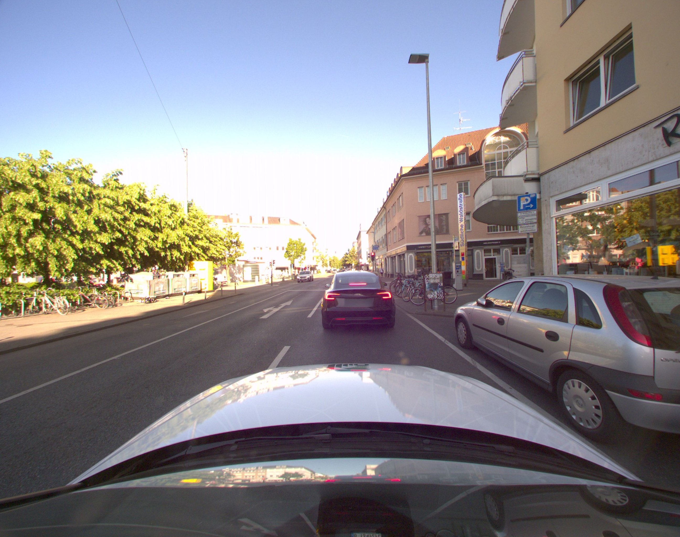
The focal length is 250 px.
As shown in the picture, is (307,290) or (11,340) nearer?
(11,340)

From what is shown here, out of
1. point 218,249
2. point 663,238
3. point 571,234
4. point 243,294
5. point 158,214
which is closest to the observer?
point 663,238

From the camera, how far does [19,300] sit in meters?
9.81

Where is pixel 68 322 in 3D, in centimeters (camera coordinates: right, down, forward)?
(-964, 190, 889)

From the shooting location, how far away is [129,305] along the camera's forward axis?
12704 mm

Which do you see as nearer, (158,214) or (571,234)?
(571,234)

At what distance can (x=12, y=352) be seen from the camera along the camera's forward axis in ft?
18.9

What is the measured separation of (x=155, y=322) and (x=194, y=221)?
1331 cm

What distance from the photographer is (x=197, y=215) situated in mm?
19978

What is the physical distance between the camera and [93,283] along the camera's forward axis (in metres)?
13.6

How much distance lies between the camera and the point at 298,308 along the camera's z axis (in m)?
9.94

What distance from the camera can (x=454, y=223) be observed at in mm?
25669

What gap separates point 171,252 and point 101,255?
14.1 ft

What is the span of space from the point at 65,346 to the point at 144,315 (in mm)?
4334

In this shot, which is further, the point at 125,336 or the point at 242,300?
the point at 242,300

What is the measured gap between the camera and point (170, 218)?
54.7ft

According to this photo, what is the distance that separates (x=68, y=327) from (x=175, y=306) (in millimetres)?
4584

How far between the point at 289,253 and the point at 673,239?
139ft

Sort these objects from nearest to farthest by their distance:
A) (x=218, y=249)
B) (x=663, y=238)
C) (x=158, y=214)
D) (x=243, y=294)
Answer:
1. (x=663, y=238)
2. (x=158, y=214)
3. (x=243, y=294)
4. (x=218, y=249)

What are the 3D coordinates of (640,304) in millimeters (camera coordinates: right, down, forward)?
(2531, 317, 2179)

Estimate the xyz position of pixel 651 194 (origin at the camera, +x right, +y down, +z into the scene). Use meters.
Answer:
(7.00, -1.64, 5.81)

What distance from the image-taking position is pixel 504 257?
24.0 m

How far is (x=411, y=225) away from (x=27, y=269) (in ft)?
86.7
